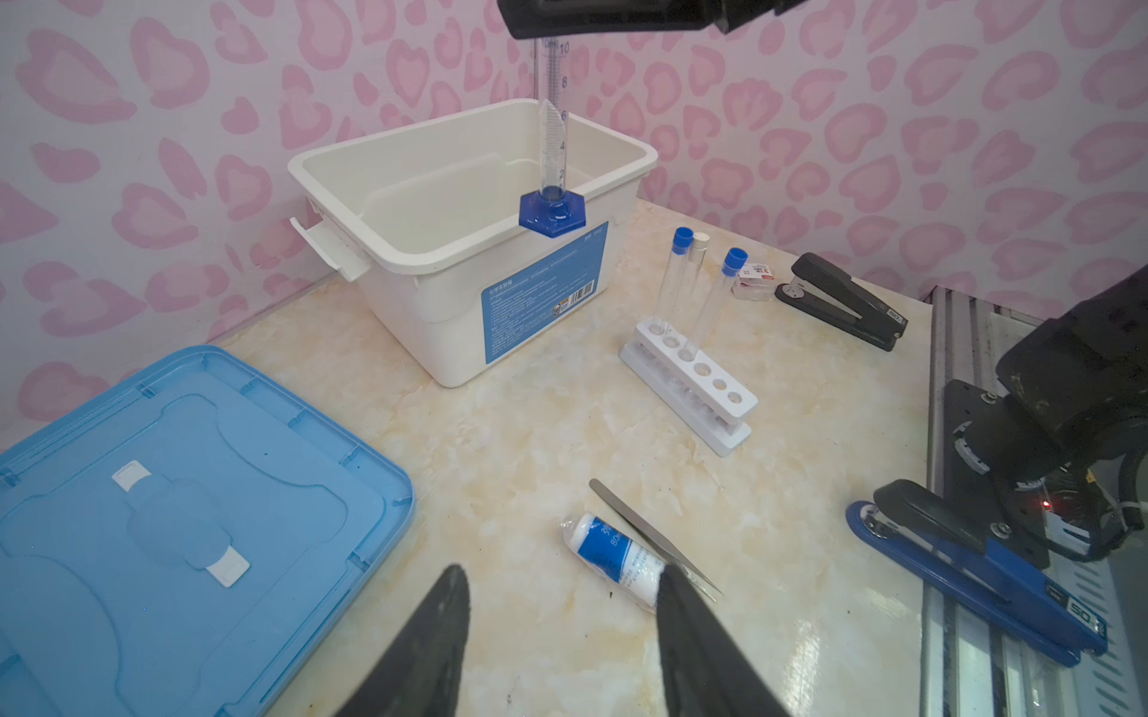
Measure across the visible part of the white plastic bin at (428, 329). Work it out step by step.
Actual span: about 26.6 cm
Opposite edges: (430, 121), (561, 319)
Span in the image = sqrt((561 - 430)^2 + (319 - 121)^2) = 237 px
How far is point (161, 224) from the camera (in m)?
0.41
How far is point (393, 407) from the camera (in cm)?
41.8
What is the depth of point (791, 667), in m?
0.29
